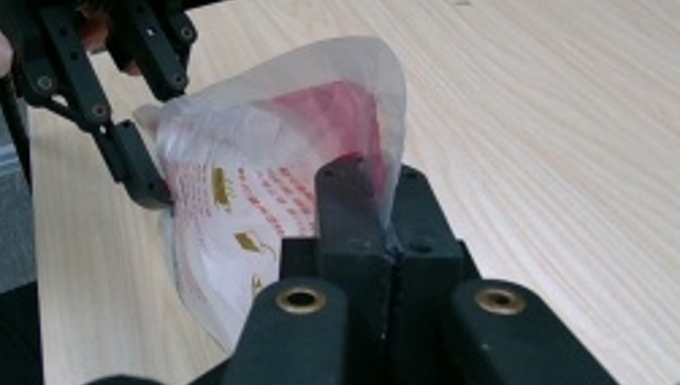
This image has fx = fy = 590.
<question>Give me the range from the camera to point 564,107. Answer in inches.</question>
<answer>Maybe 16.6 in.</answer>
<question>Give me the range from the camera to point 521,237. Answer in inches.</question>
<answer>Maybe 13.6 in.</answer>
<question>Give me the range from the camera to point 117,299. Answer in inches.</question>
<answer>Maybe 12.7 in.</answer>
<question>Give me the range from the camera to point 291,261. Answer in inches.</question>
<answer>Maybe 3.6 in.</answer>
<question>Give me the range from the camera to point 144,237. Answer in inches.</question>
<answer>Maybe 13.9 in.</answer>
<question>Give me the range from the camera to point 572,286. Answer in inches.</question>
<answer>Maybe 12.7 in.</answer>
